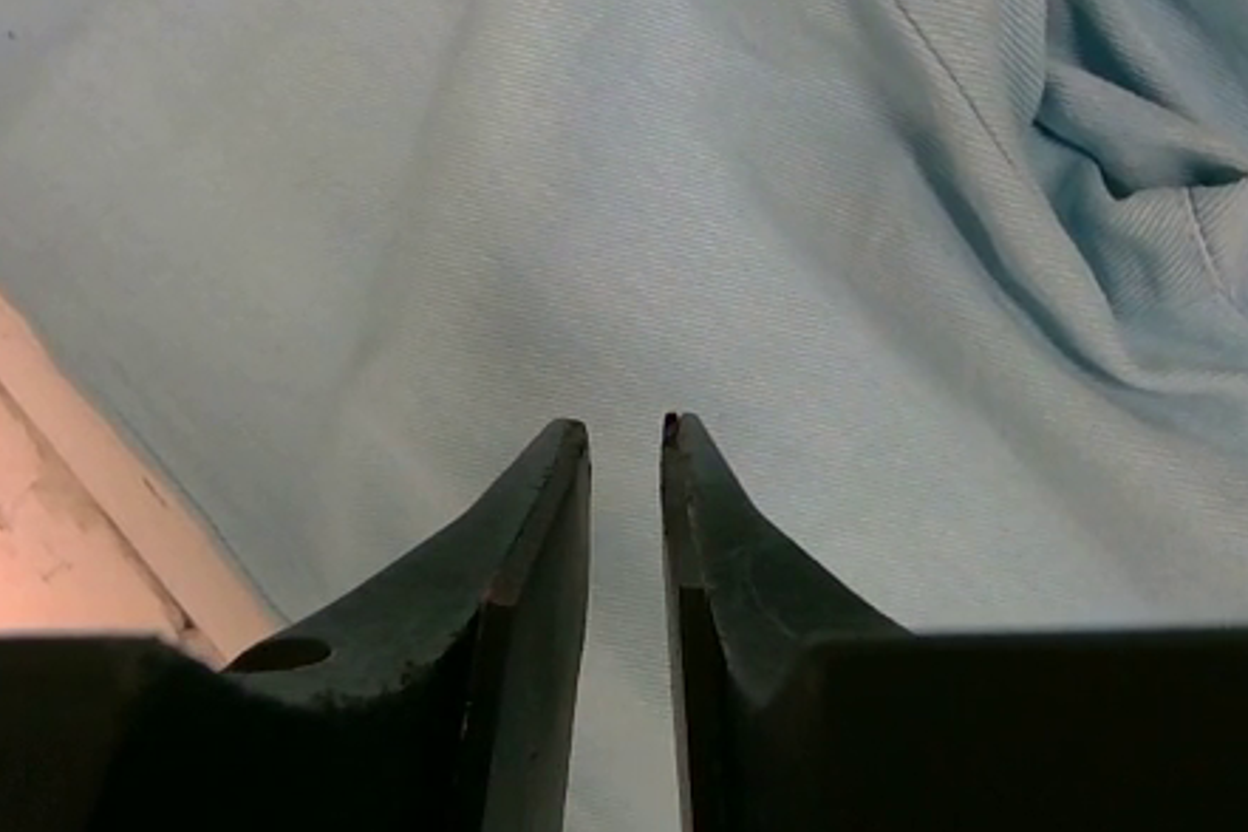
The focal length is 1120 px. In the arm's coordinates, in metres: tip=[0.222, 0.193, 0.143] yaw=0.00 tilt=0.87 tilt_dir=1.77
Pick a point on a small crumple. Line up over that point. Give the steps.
Small crumple: at (1141, 216)
Where the gripper would land: (756, 368)
Offset right in the picture ≈ 0.079 m
Offset up in the picture ≈ 0.033 m
Picture right, in the arm's axes = (cos(yaw), sin(yaw)) = (cos(0.00), sin(0.00)) = (1.000, 0.000)
Picture up, in the arm's axes = (-sin(yaw), cos(yaw)) = (0.000, 1.000)
Move = offset right × picture right + offset up × picture up = 0.079 × (1.000, 0.000) + 0.033 × (0.000, 1.000) = (0.079, 0.033) m
Goal = tip + move = (0.222, 0.193) + (0.079, 0.033) = (0.301, 0.226) m
Distance to move = √(0.079² + 0.033²) = 0.086 m
Lined up already (within 0.02 m)? 0.086 ≥ 0.02, so no
